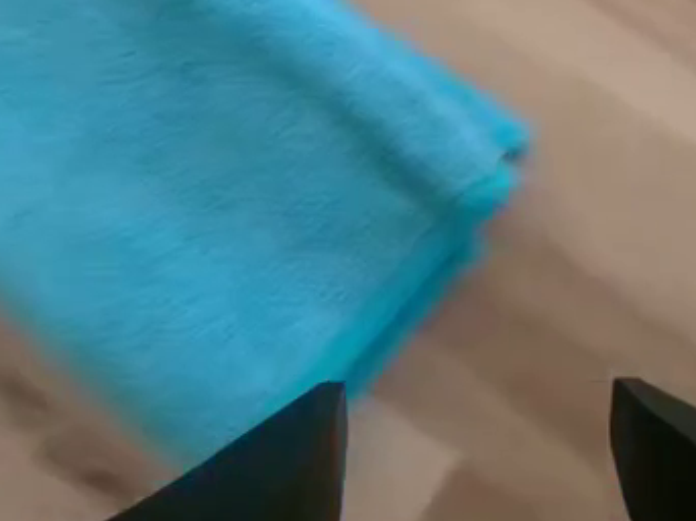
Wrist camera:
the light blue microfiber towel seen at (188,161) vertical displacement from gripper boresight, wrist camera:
up 3.1 centimeters
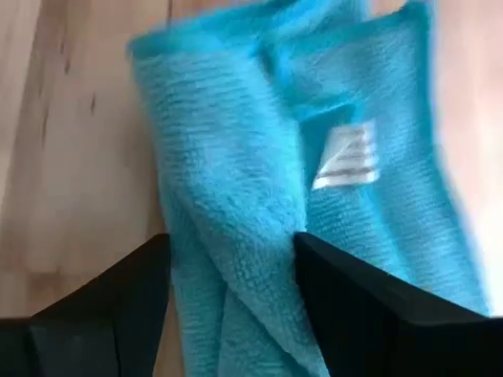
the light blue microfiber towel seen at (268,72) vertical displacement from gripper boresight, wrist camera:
up 5.2 centimeters
